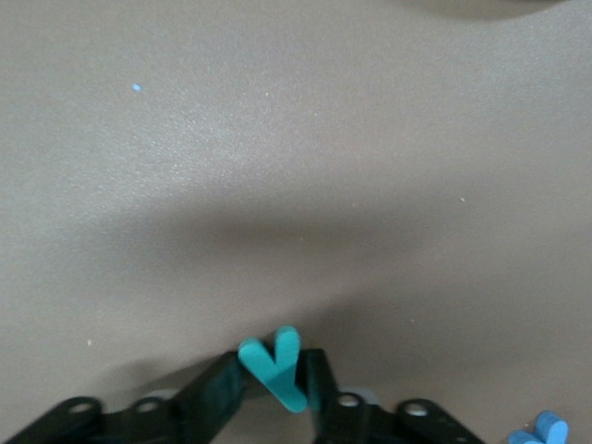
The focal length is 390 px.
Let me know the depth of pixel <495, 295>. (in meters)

0.163m.

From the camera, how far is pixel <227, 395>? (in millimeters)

142mm.

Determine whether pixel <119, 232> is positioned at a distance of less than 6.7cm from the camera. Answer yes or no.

No.

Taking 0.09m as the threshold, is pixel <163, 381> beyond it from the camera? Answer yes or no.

Yes.

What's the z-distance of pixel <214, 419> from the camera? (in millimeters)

133mm.

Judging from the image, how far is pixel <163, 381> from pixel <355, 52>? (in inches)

5.8in.

